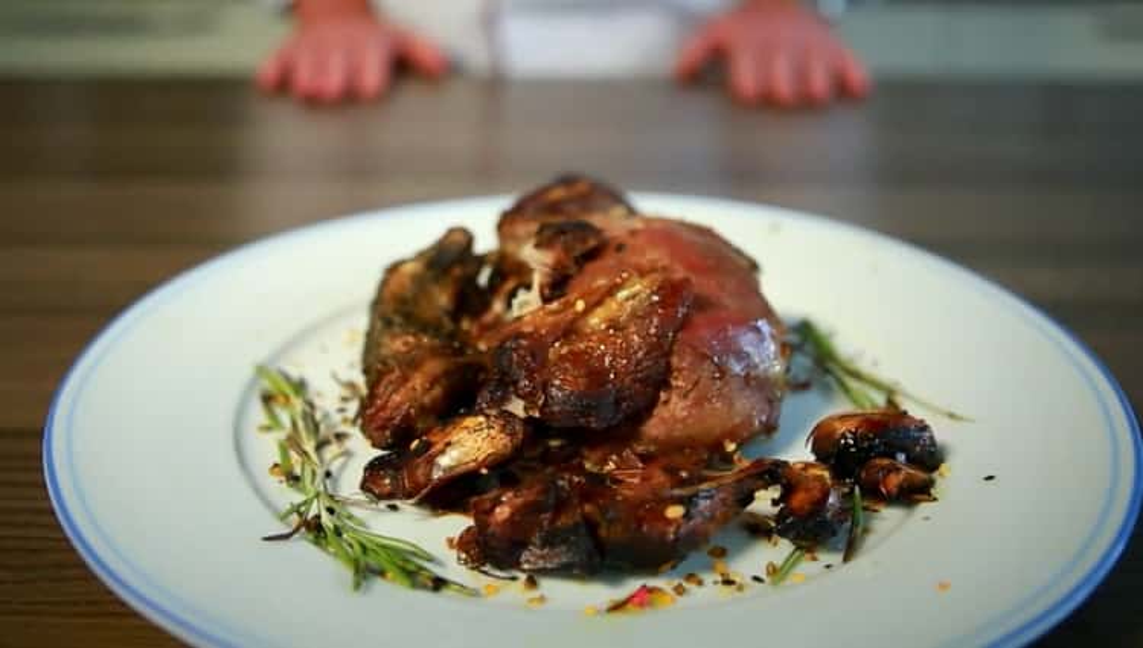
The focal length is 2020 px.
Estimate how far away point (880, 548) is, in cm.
49.0
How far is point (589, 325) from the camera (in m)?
0.522
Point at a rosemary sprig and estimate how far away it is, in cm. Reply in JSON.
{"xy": [323, 503], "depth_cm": 50.4}
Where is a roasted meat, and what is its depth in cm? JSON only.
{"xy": [581, 388], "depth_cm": 51.0}
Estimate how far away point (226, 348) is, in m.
0.592
